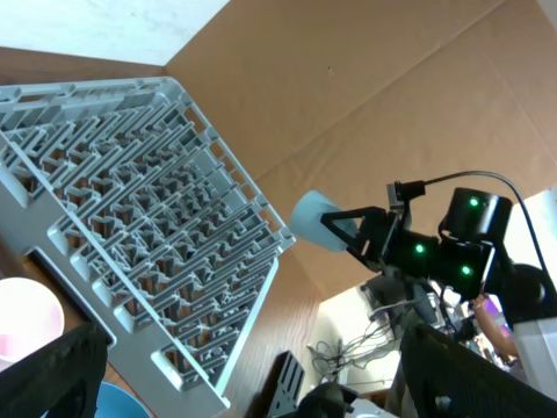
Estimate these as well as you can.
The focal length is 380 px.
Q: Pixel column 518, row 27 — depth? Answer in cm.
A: 81.6 cm
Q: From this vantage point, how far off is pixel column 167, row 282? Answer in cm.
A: 60.0 cm
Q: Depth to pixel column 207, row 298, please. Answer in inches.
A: 24.1 in
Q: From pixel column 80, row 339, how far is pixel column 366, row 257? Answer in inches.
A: 18.1 in
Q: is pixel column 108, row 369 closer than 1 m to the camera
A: yes
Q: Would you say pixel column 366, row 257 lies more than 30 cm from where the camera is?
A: yes
